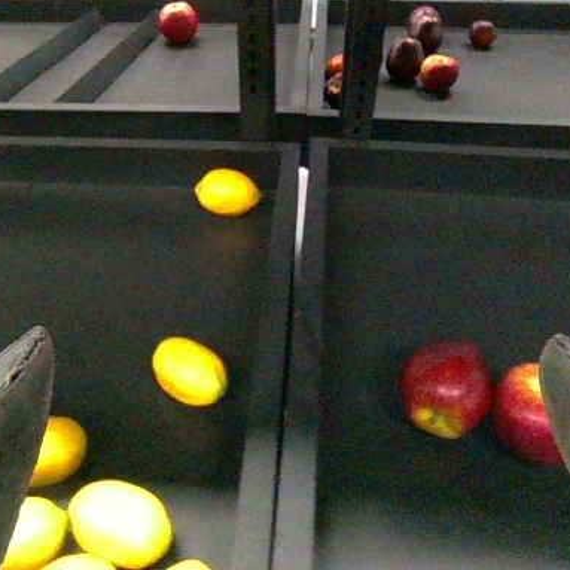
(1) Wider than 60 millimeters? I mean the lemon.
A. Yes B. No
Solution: A
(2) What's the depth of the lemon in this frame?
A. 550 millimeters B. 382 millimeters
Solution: A
